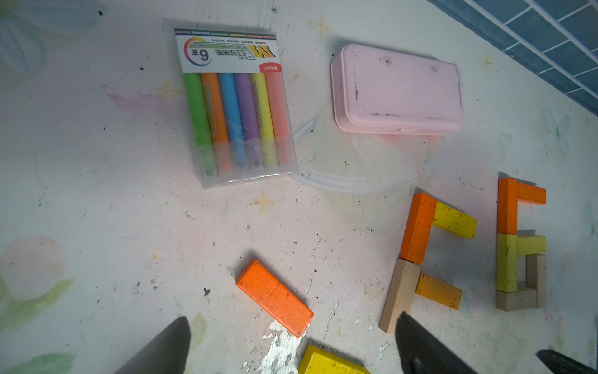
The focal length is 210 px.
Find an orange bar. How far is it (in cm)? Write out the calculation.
Pixel: (507, 183)
Endpoints: (506, 234), (509, 178)
Size in pixels = sqrt((509 - 506)**2 + (234 - 178)**2) = 56 px
Physical size ~ 8.9 cm
Distance from the camera = focal length * physical size / size in pixels = 210 * 8.9 / 56 = 33.4 cm
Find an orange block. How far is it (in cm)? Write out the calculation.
Pixel: (258, 283)
Endpoints: (243, 269), (307, 326)
Size in pixels = sqrt((307 - 243)**2 + (326 - 269)**2) = 86 px
Physical size ~ 9.1 cm
Distance from the camera = focal length * physical size / size in pixels = 210 * 9.1 / 86 = 22.2 cm
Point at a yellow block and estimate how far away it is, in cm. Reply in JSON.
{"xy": [451, 220], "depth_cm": 30.3}
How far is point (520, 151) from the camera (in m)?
0.39
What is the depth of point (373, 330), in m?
0.27
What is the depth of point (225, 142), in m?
0.20
